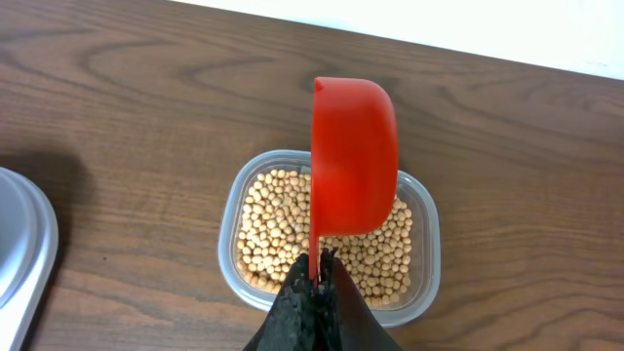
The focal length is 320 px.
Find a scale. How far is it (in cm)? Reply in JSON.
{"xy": [29, 229], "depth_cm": 23.3}
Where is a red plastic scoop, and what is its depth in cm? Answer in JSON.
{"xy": [354, 167], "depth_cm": 9.7}
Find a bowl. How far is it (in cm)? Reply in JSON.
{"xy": [393, 315], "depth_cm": 21.3}
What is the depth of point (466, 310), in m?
0.29
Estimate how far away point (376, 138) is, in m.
0.10
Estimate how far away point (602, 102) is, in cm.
42.1
